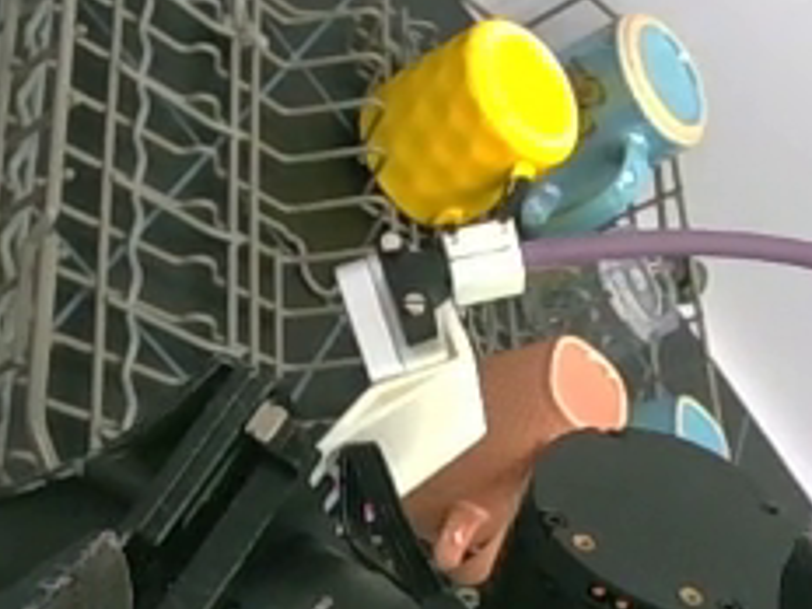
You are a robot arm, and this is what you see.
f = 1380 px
* **the yellow mug at (474,117) width (real):** 8 centimeters
* **est. length of the yellow mug at (474,117):** 11 centimeters
* **range the blue mug at (638,89) to the yellow mug at (474,117):** 12 centimeters
